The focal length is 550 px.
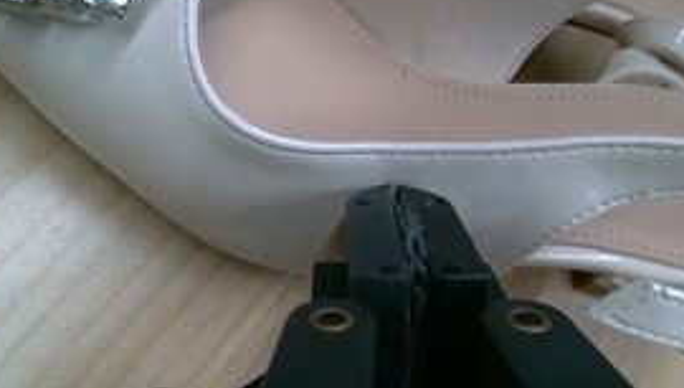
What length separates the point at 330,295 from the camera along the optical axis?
0.082m

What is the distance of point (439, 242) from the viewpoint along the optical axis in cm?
8.4

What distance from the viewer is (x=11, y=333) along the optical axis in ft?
0.332

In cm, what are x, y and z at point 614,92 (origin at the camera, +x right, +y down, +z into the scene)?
(5.5, -2.1, 11.3)

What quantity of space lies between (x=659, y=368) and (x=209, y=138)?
0.536ft

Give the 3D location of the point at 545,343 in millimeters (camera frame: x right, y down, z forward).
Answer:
(25, 18, 66)

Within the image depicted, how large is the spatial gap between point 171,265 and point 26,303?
28 mm

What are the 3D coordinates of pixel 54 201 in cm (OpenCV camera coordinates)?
(-5.9, 0.2, 11.2)

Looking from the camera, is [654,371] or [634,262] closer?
[634,262]

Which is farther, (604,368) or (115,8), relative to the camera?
(115,8)

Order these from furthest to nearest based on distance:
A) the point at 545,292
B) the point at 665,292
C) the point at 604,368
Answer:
the point at 545,292
the point at 665,292
the point at 604,368

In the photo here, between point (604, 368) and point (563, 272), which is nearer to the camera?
point (604, 368)

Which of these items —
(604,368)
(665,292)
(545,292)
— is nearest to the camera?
(604,368)

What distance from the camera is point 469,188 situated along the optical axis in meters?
0.097

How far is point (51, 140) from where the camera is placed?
0.116 meters

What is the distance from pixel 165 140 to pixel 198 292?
35 millimetres

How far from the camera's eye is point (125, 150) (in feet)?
0.348

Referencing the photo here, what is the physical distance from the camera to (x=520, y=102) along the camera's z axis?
0.119 metres

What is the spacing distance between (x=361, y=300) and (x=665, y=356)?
0.491ft

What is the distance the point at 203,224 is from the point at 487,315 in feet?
0.215

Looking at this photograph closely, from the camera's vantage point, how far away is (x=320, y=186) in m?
0.096

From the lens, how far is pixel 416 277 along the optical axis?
0.079 meters

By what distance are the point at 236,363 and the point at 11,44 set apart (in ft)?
0.247
